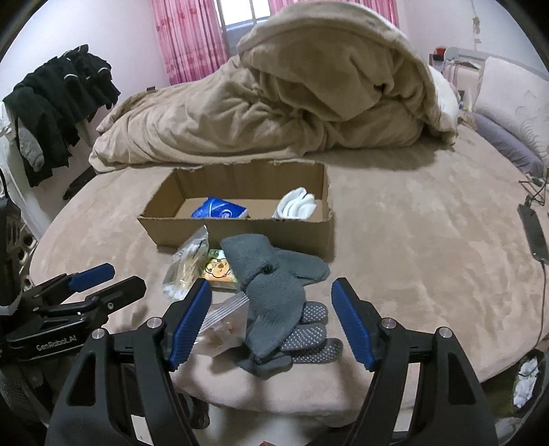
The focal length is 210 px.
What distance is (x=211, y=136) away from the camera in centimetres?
45.6

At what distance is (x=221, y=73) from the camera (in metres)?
0.584

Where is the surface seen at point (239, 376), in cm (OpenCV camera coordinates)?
(-3.2, 15.6, 17.5)

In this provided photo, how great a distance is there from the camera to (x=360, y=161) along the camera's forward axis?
421mm

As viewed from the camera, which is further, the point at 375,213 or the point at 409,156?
the point at 409,156

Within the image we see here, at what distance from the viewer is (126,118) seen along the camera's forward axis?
0.560 m

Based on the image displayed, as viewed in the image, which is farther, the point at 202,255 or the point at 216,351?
the point at 202,255

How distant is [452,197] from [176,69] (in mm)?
3256

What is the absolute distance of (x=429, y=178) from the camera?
35.1 cm

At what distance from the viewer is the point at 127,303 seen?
0.420ft

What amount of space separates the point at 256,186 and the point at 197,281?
24.1 centimetres

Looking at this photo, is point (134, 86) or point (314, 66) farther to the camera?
point (134, 86)

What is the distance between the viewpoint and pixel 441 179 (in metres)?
0.344

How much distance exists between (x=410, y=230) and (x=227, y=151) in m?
0.419

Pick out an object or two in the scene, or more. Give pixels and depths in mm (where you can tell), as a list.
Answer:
- heaped duvet (309,103): 391 mm
- small cartoon card (218,269): 235 mm
- clear snack bag (225,331)

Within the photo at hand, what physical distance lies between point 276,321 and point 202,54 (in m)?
3.059

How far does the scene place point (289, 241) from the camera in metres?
0.238

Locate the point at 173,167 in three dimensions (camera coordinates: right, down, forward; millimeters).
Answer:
(-269, -159, 523)
